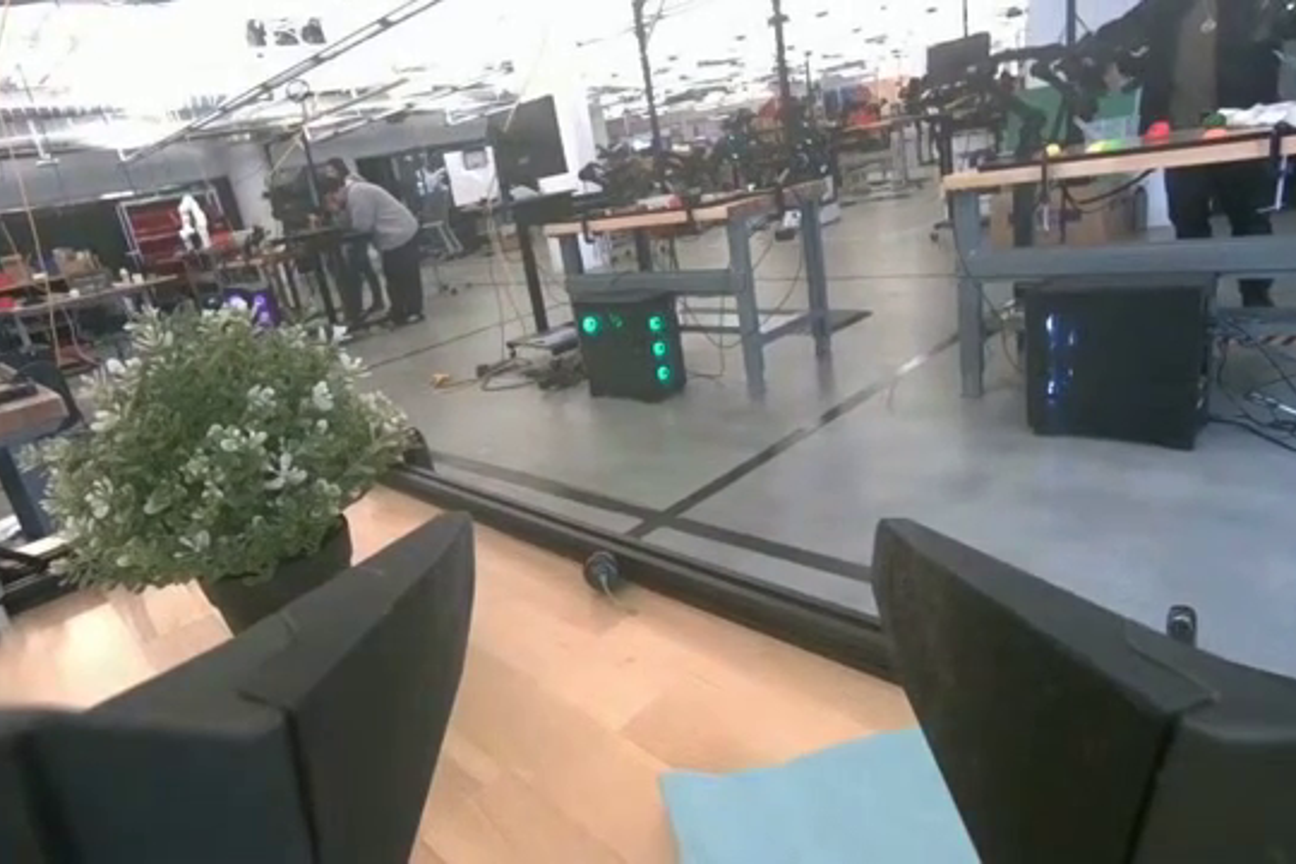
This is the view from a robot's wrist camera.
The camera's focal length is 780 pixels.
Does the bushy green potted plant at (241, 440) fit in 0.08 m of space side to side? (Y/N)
N

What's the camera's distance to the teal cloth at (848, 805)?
Estimated at 0.288 m.

